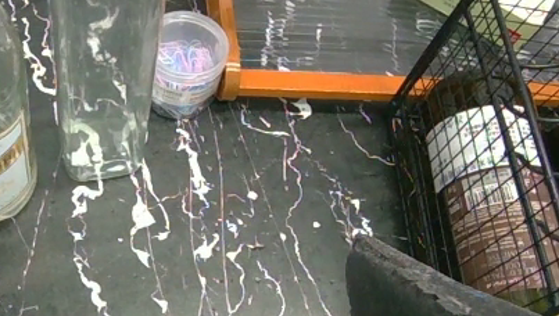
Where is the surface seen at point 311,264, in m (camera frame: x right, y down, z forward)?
(0.020, 0.072, 0.414)

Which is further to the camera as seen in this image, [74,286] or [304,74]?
[304,74]

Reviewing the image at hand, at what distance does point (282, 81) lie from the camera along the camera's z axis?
0.46 metres

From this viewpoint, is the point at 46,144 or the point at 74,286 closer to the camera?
the point at 74,286

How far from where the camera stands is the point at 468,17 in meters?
0.39

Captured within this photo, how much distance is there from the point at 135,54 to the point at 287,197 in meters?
0.18

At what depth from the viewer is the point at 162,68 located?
40.8 cm

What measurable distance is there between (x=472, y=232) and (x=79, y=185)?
253 mm

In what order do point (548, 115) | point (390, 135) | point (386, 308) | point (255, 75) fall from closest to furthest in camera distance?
point (386, 308)
point (255, 75)
point (390, 135)
point (548, 115)

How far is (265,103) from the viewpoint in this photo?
0.47 metres

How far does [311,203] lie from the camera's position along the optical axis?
438 mm

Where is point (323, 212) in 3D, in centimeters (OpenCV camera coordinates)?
(3.0, 3.9, 43.7)

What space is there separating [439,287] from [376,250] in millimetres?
26

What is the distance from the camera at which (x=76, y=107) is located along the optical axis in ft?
1.09

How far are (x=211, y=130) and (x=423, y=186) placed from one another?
0.16 m

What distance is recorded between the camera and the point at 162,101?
0.43m

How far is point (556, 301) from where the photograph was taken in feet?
1.13

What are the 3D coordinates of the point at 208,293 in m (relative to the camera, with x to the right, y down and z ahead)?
(-0.046, 0.087, 0.383)

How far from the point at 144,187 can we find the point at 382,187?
0.574ft

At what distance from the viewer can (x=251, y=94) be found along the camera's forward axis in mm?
455

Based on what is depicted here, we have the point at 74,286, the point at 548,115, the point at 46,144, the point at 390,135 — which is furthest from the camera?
the point at 548,115

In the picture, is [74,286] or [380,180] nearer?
[74,286]

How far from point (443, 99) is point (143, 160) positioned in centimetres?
21.5
